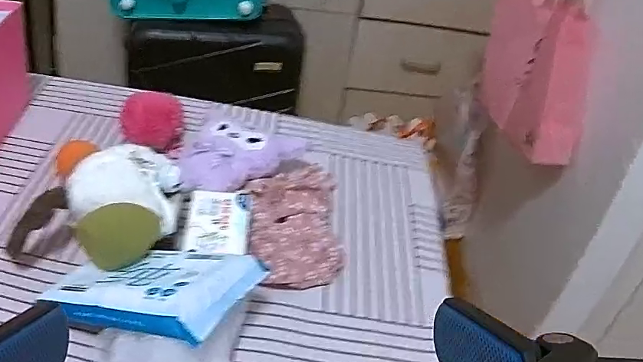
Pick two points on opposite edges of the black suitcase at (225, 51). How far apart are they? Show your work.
True size ≈ 34.9 cm
Opposite edges: (124, 38), (303, 61)
Size in pixels = √((303 − 124)² + (61 − 38)²) = 180 px
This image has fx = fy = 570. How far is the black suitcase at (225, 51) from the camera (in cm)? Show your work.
Distance from the camera = focal length × true size / size in pixels = 570 × 34.9 / 180 = 110.5 cm
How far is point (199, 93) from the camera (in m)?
1.115
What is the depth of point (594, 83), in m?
0.822
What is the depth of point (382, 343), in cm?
36.3
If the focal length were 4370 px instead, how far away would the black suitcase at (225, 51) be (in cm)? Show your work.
Distance from the camera = focal length × true size / size in pixels = 4370 × 34.9 / 180 = 847.3 cm
